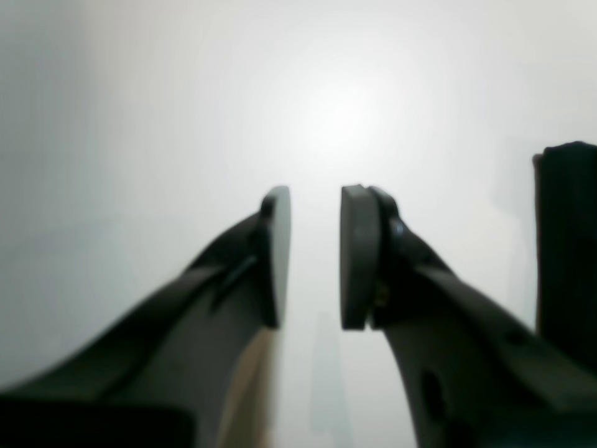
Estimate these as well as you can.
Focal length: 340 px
Q: How far does pixel column 175, row 111 lie from the point of view of this shot?
A: The depth is 172 mm.
Q: Checking: how far is pixel column 106, row 53 from my camera right now?
A: Its depth is about 171 mm.
Q: the depth at pixel column 574, row 174?
A: About 184 mm.
Q: Can you measure pixel column 574, row 174 to pixel column 275, row 160?
A: ~172 mm
Q: What's the z-distance of pixel column 453, row 181 from the camera?
A: Close to 186 mm.
Q: I want to know how far pixel column 160, row 24 is from the camera.
A: Estimated at 176 mm.
Q: what depth is pixel column 321, row 411 at
A: It's 164 mm away.
